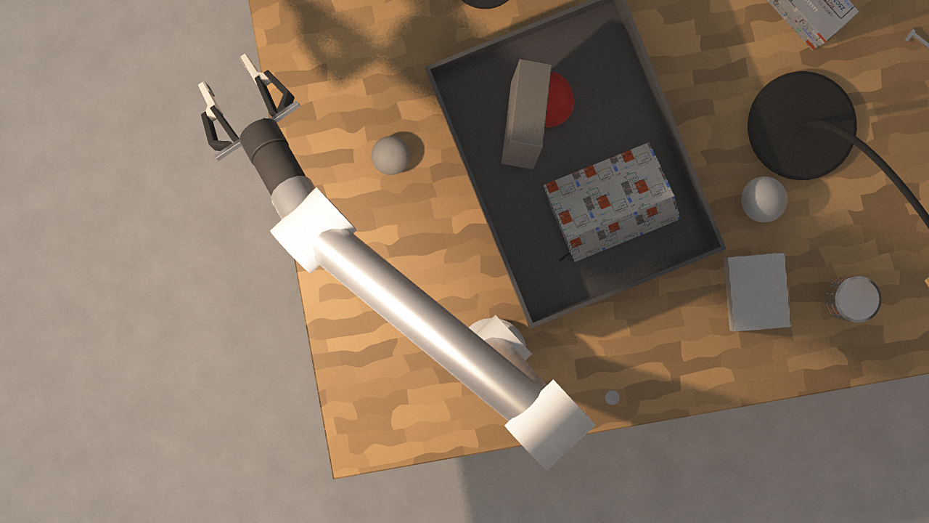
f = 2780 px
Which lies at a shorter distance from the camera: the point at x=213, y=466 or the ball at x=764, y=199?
the ball at x=764, y=199
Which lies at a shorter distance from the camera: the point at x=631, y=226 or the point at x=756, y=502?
the point at x=631, y=226
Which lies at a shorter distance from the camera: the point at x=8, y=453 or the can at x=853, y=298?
the can at x=853, y=298
